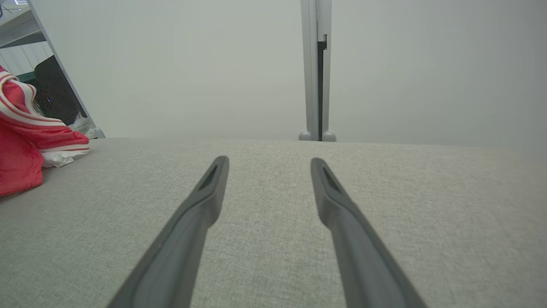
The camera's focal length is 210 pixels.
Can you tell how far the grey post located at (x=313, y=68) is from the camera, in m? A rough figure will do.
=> Seen from the camera, the grey post located at (x=313, y=68) lies at a depth of 0.53 m.
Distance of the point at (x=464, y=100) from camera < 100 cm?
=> yep
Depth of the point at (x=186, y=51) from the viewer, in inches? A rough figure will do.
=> From where the picture was taken, the point at (x=186, y=51) is about 24 in away.
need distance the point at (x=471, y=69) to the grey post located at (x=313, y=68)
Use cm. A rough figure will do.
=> The estimated distance from the grey post located at (x=313, y=68) to the point at (x=471, y=69) is 34 cm.
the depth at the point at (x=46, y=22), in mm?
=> The camera is separated from the point at (x=46, y=22) by 702 mm.
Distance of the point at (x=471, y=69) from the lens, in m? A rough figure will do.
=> The distance from the camera to the point at (x=471, y=69) is 0.43 m.
